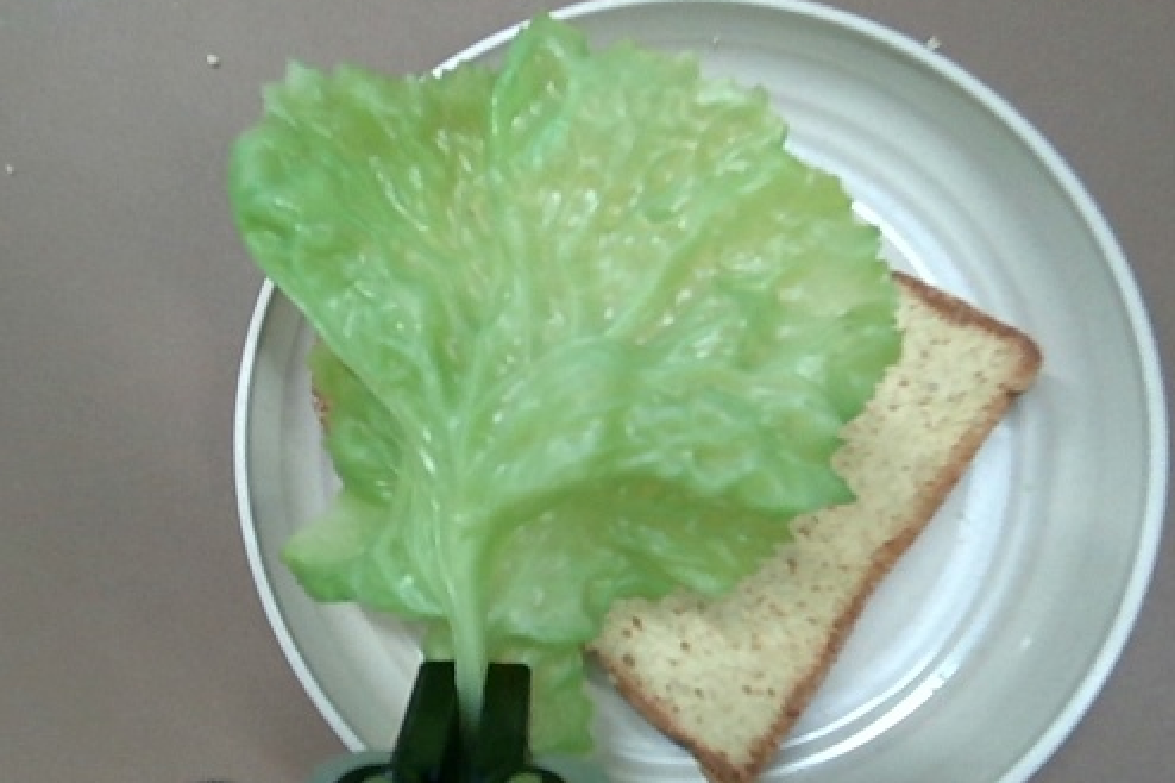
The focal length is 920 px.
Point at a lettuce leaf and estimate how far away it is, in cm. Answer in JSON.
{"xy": [598, 312], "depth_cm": 13.8}
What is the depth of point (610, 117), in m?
0.143
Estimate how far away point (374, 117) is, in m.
0.146
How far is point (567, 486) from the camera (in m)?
0.141
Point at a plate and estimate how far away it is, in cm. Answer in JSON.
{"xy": [985, 646], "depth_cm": 19.6}
